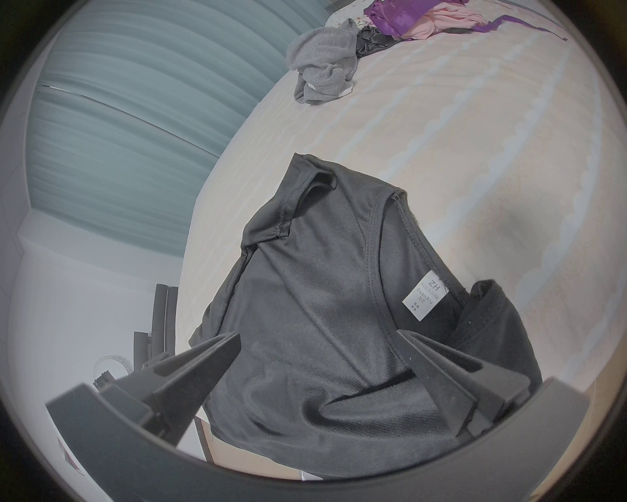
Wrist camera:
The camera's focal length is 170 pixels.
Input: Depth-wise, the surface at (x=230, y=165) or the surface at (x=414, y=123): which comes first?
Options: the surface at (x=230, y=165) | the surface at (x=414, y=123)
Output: the surface at (x=414, y=123)
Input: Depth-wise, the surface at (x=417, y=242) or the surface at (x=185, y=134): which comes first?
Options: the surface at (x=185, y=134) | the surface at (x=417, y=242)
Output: the surface at (x=417, y=242)
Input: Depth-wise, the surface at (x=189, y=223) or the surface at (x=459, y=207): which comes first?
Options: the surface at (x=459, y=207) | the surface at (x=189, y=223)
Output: the surface at (x=459, y=207)
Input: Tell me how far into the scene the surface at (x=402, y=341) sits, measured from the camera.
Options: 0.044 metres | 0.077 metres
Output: 0.077 metres
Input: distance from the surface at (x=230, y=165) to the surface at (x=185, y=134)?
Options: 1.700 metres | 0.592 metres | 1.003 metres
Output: 1.003 metres
